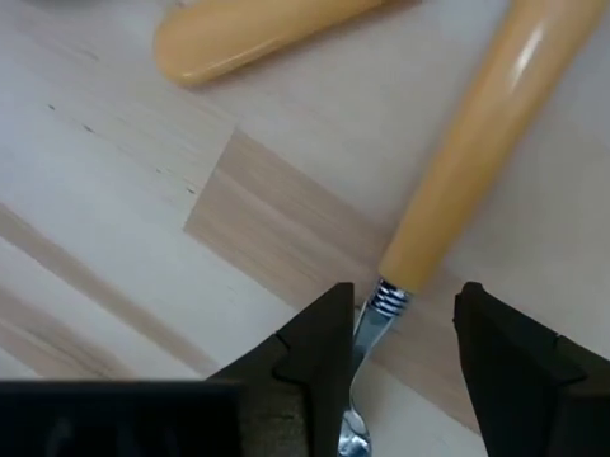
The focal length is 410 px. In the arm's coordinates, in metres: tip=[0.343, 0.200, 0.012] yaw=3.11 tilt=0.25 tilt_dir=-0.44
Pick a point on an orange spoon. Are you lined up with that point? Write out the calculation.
Orange spoon: at (487, 140)
Where the gripper would land: (408, 291)
Offset right in the image ~ 0.019 m
Offset up in the image ~ 0.042 m
Image right, in the arm's axes = (cos(yaw), sin(yaw)) = (cos(3.11), sin(3.11)) = (-1.000, 0.032)
Image up, in the arm's axes = (-sin(yaw), cos(yaw)) = (-0.032, -1.000)
Move = offset right * image right + offset up * image up = 0.019 * (-1.000, 0.032) + 0.042 * (-0.032, -1.000) = (-0.020, -0.041) m
New position = tip + move = (0.343, 0.200) + (-0.020, -0.041) = (0.323, 0.159) m
Length of the move = sqrt((-0.020)**2 + (-0.041)**2) = 0.046 m
Lined up (within 0.02 m)? 0.046 >= 0.02, so no
